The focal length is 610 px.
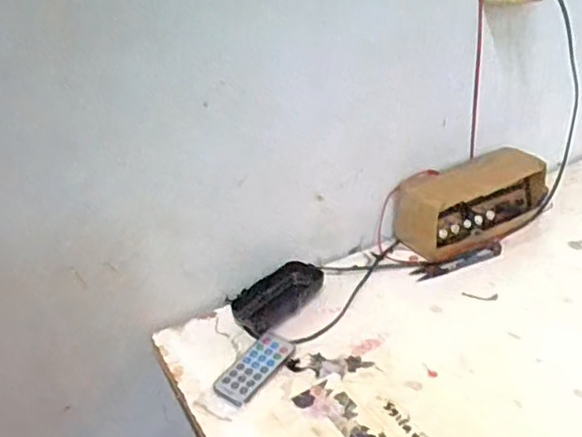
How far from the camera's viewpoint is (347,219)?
27.99 inches

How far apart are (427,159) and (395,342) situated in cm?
24.1

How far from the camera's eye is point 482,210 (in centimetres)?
72.5

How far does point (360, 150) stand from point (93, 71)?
0.31 metres

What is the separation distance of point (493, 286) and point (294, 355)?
232 millimetres

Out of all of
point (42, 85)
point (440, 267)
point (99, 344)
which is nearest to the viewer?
point (42, 85)

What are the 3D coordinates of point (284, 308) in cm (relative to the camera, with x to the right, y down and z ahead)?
(-0.7, 9.5, 64.7)

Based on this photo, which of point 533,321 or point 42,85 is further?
point 533,321

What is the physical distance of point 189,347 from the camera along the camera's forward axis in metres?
0.61

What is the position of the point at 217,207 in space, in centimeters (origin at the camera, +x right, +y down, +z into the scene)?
(-7.4, -1.1, 61.9)

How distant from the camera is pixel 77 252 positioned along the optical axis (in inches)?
22.50

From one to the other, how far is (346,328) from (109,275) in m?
0.24

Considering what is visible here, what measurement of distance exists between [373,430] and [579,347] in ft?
0.70

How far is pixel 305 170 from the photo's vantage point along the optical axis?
65.9 cm

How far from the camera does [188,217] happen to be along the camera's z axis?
1.991 feet

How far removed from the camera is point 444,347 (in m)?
0.58

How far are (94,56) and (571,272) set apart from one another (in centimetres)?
52.9

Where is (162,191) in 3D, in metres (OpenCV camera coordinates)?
(-0.123, -0.025, 0.583)

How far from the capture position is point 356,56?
63.7 centimetres

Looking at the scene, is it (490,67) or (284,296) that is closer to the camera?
(284,296)

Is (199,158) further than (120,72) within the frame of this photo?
Yes

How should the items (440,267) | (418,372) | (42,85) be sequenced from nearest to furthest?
(42,85), (418,372), (440,267)

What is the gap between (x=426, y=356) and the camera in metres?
0.58
